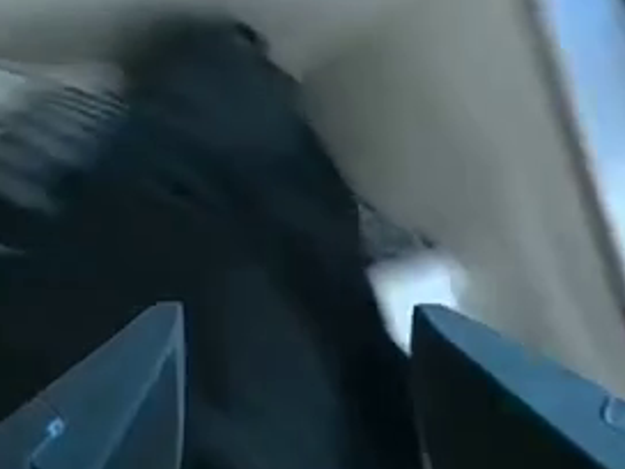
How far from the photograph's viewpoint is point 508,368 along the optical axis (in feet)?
0.279

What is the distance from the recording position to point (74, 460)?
61 mm

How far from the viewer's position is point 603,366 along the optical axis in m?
0.365

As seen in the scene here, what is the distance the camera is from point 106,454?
62 mm

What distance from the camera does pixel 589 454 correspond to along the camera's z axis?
67 millimetres

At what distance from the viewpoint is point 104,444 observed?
64 mm

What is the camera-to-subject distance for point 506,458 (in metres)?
0.080

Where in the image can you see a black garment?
[182, 251]

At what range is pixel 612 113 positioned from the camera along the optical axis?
8.060 ft
